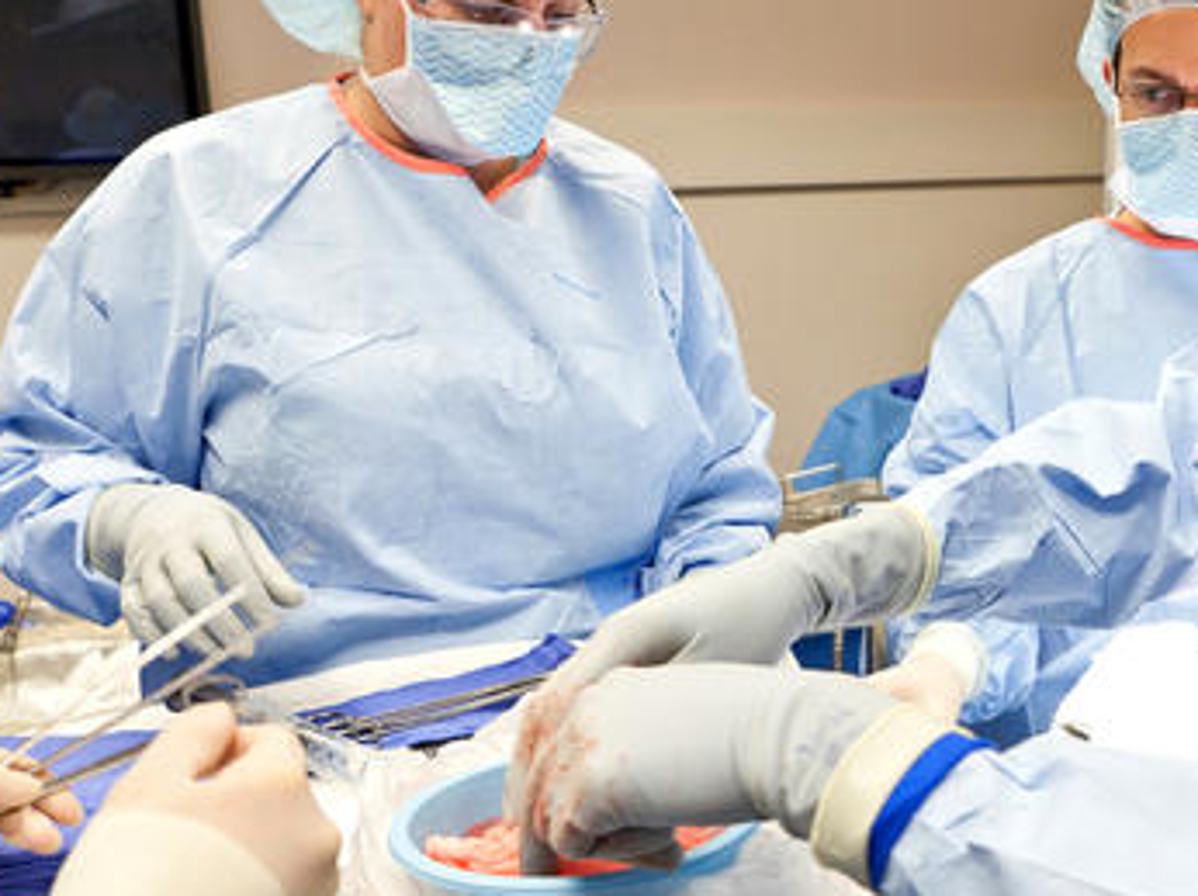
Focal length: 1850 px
> What's the depth of the gown sleeve located at (x=95, y=382) in this frame?
1.55 m.
> The person wearing eyeglasses located at (x=389, y=292) is how far from the camera?
1.56 m.
> The person wearing eyeglasses located at (x=389, y=292) is how far from the gown sleeve located at (x=95, y=382)?
0.26 m.
